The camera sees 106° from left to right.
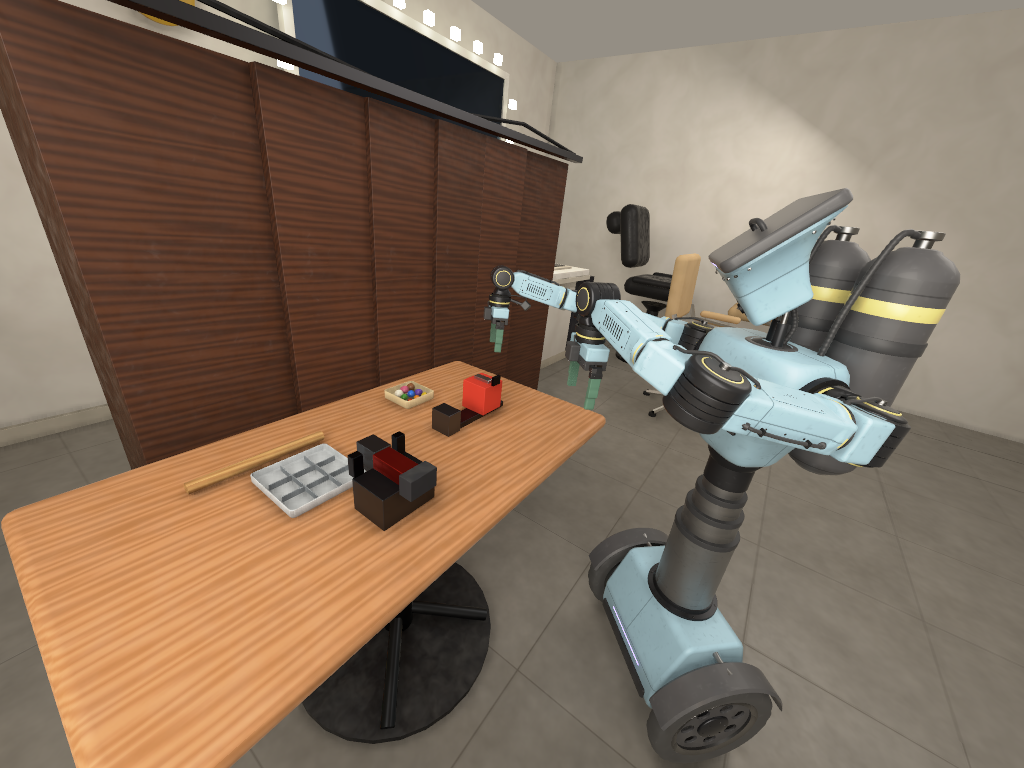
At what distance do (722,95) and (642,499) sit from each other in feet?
13.296

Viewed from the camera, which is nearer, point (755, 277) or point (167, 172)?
point (755, 277)

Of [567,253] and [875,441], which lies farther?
[567,253]

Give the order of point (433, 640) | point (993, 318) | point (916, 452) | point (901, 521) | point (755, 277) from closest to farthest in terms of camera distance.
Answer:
point (755, 277)
point (433, 640)
point (901, 521)
point (916, 452)
point (993, 318)

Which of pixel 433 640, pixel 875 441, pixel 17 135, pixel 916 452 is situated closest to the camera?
pixel 875 441

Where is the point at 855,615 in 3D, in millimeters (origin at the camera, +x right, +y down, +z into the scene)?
(1396, 941, 1577)

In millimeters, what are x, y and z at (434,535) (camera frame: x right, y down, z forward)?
(-158, 308, 789)

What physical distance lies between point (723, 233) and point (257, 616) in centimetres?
478.0

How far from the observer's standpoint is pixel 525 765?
1046mm

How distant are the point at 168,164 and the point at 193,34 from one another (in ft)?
6.804

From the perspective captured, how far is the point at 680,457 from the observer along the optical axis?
8.327 feet

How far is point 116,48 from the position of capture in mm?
770

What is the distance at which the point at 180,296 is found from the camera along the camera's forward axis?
0.974m

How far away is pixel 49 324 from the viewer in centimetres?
200.3

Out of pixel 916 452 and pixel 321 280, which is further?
pixel 916 452

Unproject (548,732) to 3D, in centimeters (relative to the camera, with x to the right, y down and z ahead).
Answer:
(10.5, 100.4, 111.8)

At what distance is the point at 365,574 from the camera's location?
692 millimetres

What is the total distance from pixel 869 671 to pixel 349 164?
96.26 inches

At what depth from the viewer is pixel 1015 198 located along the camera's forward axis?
9.677ft

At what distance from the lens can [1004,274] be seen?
308.2 cm

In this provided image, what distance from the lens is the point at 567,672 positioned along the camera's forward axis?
1.270 meters

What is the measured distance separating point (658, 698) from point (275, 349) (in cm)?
144.9

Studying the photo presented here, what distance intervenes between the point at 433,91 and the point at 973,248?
4.559 metres
